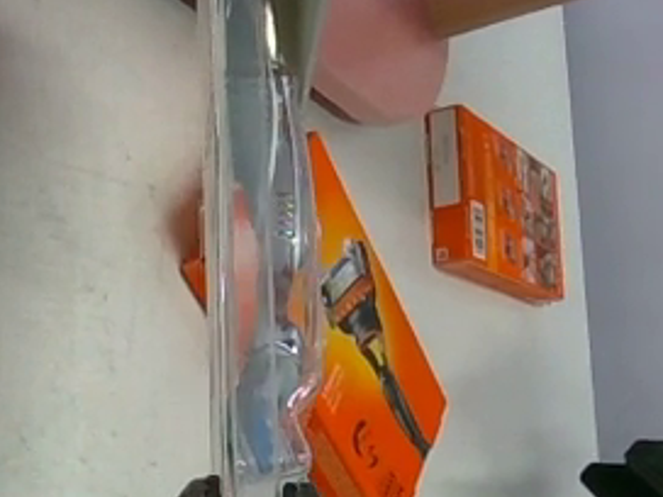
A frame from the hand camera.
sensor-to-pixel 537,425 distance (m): 0.71
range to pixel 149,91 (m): 0.39
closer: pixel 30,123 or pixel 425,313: pixel 30,123
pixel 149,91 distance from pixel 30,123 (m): 0.07
